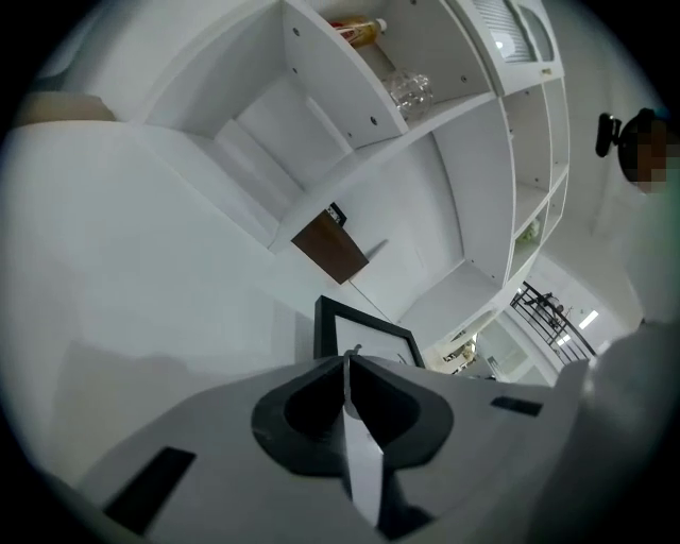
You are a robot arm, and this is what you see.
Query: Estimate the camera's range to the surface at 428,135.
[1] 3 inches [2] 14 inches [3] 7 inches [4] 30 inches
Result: [2] 14 inches
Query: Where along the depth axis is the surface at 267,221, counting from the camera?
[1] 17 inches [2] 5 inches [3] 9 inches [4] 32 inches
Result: [3] 9 inches
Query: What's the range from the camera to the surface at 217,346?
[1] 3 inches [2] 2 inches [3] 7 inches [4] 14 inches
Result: [1] 3 inches
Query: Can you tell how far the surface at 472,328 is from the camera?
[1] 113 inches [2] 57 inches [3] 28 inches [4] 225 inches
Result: [2] 57 inches
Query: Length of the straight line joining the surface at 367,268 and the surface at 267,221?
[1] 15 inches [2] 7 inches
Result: [1] 15 inches
